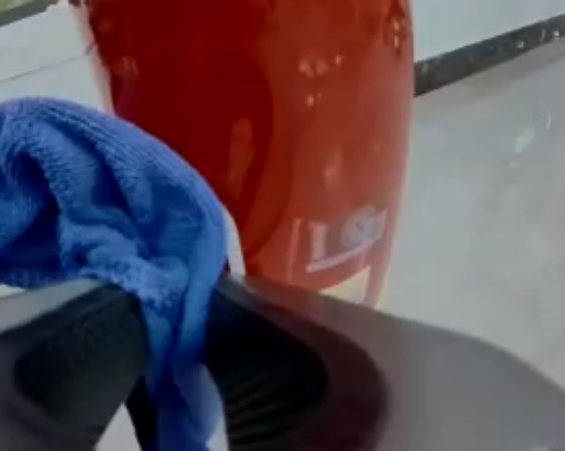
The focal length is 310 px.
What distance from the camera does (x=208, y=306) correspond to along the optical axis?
4.00 inches

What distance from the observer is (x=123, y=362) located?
9.3cm

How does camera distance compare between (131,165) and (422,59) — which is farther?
(422,59)

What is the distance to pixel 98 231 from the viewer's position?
0.085 metres

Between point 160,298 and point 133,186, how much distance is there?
1.38 inches

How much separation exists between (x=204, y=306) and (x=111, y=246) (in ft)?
0.115

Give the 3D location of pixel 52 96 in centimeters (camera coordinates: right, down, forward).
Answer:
(-39.4, -20.6, 41.2)

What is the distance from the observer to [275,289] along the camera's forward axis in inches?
4.03

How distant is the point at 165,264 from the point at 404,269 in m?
0.399

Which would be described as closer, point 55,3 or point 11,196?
point 11,196

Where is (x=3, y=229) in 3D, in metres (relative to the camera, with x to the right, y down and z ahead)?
(-0.067, 0.006, 0.059)

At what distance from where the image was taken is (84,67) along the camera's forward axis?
409 mm

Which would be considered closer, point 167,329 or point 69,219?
point 69,219

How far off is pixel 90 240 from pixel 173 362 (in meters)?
0.052

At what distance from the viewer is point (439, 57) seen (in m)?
0.764

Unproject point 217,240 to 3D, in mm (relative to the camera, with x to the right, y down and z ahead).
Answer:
(-20, 5, 98)

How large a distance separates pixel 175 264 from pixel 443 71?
3.101 feet

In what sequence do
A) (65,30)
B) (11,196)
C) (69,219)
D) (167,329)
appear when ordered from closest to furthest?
(11,196) → (69,219) → (167,329) → (65,30)

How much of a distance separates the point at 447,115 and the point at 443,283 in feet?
1.569

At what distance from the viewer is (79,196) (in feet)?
0.266

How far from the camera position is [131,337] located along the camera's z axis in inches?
3.66

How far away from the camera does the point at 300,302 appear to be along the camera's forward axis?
3.73 inches

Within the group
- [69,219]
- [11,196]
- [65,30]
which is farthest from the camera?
[65,30]
